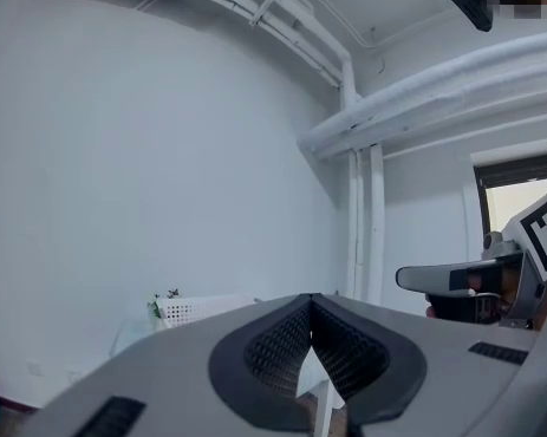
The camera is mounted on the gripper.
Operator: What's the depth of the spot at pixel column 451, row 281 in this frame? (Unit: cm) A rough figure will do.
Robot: 11 cm, roughly.
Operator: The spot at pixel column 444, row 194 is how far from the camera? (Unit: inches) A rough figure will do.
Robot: 32 in, roughly.
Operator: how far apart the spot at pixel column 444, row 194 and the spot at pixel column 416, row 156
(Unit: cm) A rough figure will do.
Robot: Around 37 cm, point to point.
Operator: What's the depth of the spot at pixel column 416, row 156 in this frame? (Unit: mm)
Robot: Its depth is about 1007 mm.
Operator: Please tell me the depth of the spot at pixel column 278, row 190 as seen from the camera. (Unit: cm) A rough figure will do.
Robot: About 125 cm.
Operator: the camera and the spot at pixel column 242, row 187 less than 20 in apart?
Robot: no
